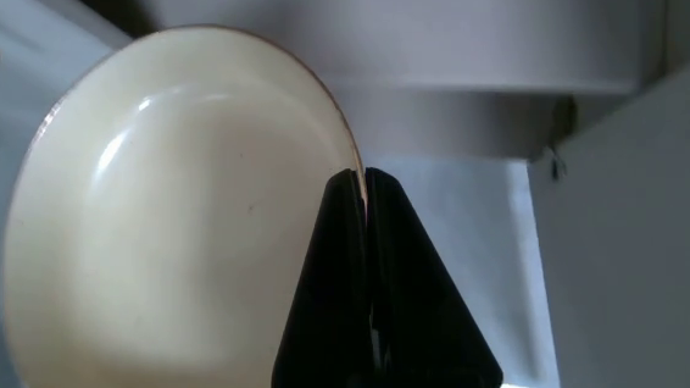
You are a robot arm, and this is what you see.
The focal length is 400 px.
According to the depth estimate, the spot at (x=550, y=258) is 55.4 centimeters from the camera.
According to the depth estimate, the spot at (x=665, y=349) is 32.1 centimeters from the camera.
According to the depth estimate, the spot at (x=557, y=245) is 52.6 centimeters from the camera.
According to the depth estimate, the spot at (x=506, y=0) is 34.1 centimeters from the camera.
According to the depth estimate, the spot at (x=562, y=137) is 49.0 centimeters from the camera.
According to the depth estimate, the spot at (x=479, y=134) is 60.9 centimeters from the camera.
